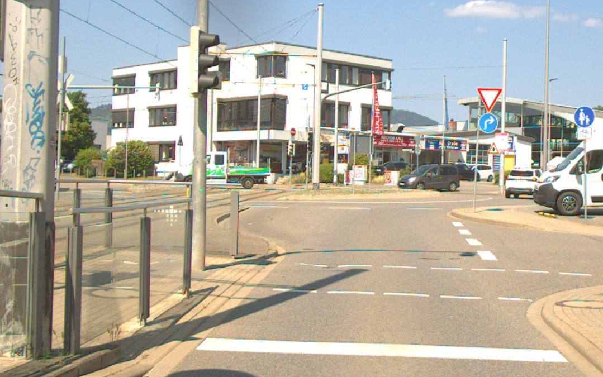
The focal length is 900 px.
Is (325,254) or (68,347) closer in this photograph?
(68,347)

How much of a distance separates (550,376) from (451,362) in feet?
2.70

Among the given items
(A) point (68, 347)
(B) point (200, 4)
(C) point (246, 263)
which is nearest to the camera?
(A) point (68, 347)

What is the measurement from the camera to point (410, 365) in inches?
276

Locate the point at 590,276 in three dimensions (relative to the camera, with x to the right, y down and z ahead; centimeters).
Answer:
(449, 131, 1371)

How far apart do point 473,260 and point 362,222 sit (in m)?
9.80

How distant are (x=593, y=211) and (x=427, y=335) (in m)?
22.0

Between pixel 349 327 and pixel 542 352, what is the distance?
1918 millimetres

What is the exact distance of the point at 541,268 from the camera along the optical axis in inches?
565

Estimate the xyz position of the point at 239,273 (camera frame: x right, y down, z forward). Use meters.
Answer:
(-0.85, 1.12, 12.61)

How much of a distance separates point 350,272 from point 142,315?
5252 millimetres

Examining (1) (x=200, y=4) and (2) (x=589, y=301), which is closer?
(2) (x=589, y=301)

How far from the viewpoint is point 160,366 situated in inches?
276

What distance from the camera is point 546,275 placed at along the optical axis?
13.7 m

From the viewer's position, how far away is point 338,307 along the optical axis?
32.9ft

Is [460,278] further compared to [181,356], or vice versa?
[460,278]

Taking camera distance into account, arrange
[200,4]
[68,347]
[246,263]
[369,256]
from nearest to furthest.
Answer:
[68,347] → [200,4] → [246,263] → [369,256]

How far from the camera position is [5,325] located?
8044mm

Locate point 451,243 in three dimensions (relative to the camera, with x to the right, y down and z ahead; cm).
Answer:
(313, 109, 1858)

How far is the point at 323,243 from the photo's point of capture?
59.0 ft

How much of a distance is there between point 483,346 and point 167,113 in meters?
72.6

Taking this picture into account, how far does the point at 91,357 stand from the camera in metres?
6.45

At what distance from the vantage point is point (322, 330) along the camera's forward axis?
340 inches
